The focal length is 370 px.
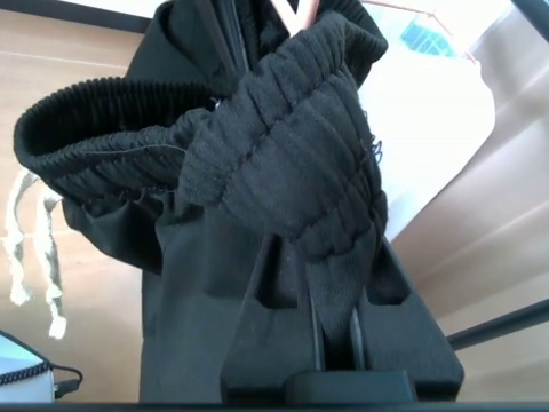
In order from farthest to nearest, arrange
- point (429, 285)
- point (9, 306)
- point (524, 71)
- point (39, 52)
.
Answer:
1. point (39, 52)
2. point (9, 306)
3. point (429, 285)
4. point (524, 71)

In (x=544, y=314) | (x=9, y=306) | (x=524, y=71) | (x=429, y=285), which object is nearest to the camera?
(x=544, y=314)

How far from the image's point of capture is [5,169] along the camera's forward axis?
4.114 ft

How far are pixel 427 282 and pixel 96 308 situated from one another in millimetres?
968

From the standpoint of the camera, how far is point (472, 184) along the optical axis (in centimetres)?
61.5

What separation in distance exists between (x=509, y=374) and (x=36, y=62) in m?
1.91

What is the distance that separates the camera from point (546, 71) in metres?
0.48

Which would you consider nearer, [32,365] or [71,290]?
[32,365]

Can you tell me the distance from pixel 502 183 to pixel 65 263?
3.967 ft

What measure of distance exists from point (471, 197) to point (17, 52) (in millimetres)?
1790

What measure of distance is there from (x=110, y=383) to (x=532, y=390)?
1.03 m

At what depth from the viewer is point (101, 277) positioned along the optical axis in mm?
1207

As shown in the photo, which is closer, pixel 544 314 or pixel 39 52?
pixel 544 314

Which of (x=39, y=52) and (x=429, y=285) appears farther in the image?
(x=39, y=52)

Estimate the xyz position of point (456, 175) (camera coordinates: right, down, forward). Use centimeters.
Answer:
(33.9, -5.6, 67.3)

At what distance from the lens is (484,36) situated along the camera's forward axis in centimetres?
54.1

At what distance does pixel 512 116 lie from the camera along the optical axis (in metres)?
0.54

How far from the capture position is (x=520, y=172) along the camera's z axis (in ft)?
1.76

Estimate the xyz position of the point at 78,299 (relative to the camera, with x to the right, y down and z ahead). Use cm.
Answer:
(-60.0, 28.5, 114.5)

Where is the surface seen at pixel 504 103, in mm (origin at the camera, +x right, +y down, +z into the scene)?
(348, -155, 541)

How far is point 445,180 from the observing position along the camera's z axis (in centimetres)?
67.8

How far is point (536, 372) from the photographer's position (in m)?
0.57

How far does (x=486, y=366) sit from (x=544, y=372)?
0.10 metres
